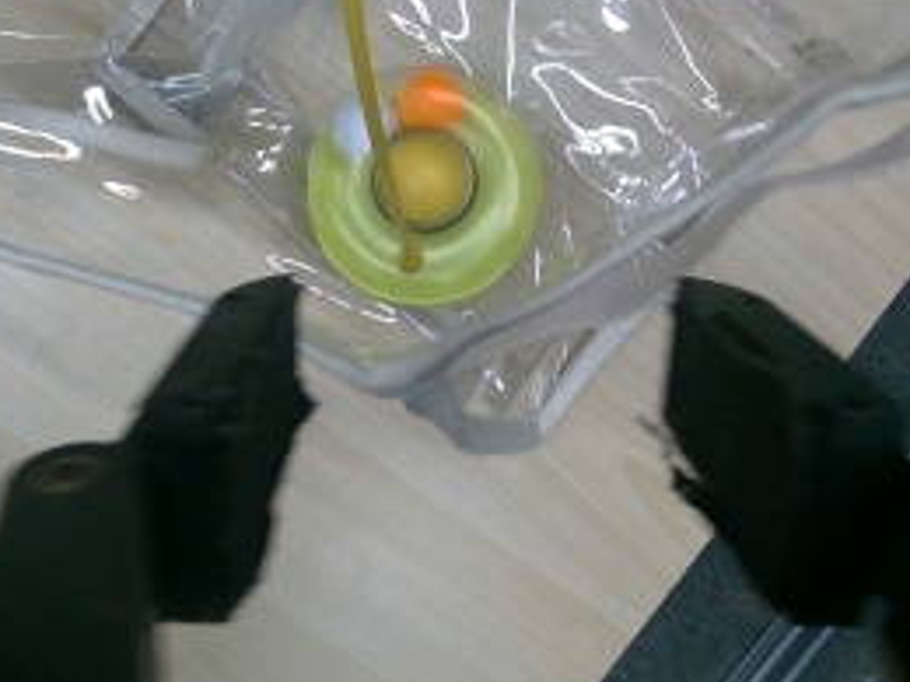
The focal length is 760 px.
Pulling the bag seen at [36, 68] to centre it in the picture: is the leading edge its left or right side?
Right

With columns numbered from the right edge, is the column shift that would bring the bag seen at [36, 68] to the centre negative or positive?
Negative

